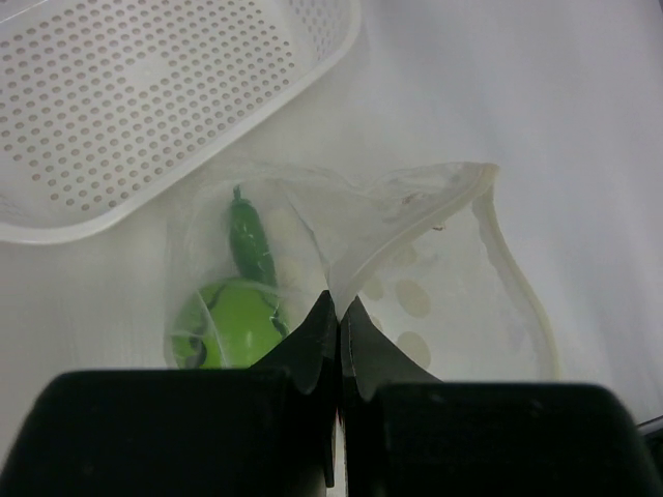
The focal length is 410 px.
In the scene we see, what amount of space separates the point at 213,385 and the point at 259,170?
1.214 feet

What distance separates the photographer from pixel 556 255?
0.477 m

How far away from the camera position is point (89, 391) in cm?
3.4

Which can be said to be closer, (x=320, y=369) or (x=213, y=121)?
(x=320, y=369)

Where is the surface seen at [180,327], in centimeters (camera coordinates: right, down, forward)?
(-13.2, 6.7, 34.2)

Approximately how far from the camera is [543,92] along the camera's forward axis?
0.517 metres

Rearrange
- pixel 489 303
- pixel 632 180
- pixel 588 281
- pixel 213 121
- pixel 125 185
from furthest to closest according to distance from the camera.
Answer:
pixel 632 180 → pixel 588 281 → pixel 489 303 → pixel 213 121 → pixel 125 185

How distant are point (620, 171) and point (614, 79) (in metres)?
0.139

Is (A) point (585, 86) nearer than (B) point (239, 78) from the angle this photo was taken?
No

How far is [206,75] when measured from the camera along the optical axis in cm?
38.6

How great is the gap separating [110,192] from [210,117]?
11.2cm

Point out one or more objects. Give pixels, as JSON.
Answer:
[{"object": "lime-green ball fruit", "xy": [230, 326]}]

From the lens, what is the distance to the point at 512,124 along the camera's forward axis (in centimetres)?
49.2

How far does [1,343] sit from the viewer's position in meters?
0.305

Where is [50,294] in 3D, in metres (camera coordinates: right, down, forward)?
(-0.229, 0.036, 0.320)

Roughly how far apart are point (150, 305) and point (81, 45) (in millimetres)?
242

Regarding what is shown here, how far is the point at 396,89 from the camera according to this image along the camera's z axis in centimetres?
45.2

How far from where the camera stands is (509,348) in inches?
17.48
